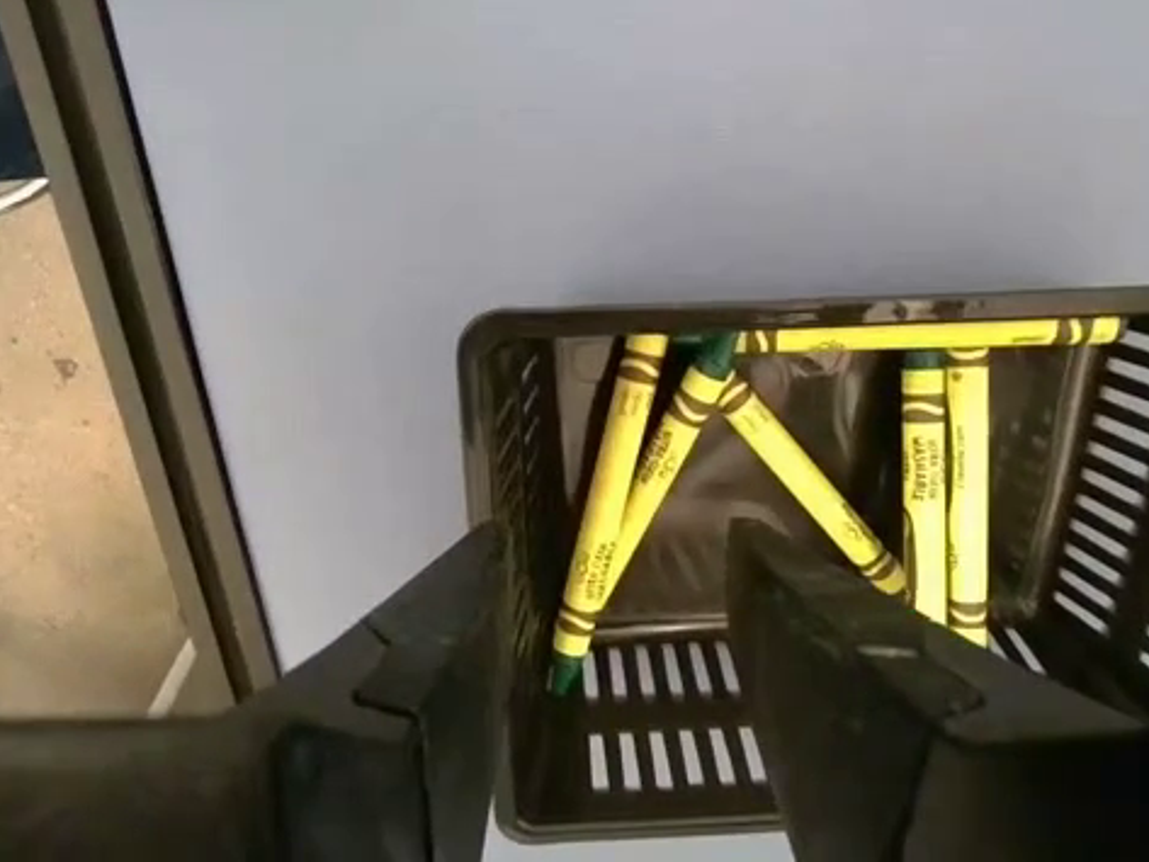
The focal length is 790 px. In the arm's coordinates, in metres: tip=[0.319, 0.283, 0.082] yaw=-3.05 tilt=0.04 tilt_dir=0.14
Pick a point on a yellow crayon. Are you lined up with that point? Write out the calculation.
Yellow crayon: pixel (742, 404)
Where the gripper would land: (618, 402)
Error right in the picture ~ 0.028 m
Error up in the picture ~ -0.003 m
Picture right, in the arm's axes = (cos(yaw), sin(yaw)) = (cos(-3.05), sin(-3.05)) = (-0.996, -0.091)
Picture up, in the arm's axes = (-sin(yaw), cos(yaw)) = (0.091, -0.996)
Move = error right * picture right + error up * picture up = 0.028 * (-0.996, -0.091) + (-0.003) * (0.091, -0.996) = (-0.028, 0.000) m
Target = tip + move = (0.319, 0.283) + (-0.028, 0.000) = (0.291, 0.283) m
Length of the move = sqrt((-0.028)**2 + 0.000**2) = 0.028 m
Lined up (within 0.02 m)? 0.028 >= 0.02, so no
